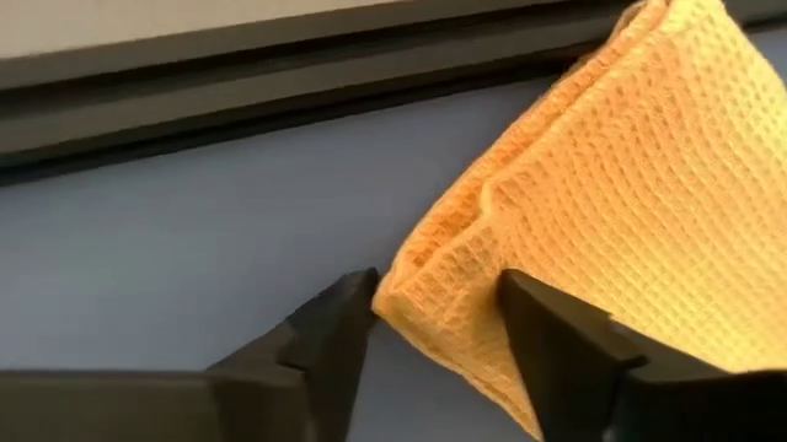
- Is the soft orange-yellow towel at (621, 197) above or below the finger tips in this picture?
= above
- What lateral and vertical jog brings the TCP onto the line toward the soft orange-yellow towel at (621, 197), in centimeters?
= right by 5; up by 2
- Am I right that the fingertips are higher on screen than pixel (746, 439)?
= yes
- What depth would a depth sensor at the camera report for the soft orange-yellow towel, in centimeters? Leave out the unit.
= 11
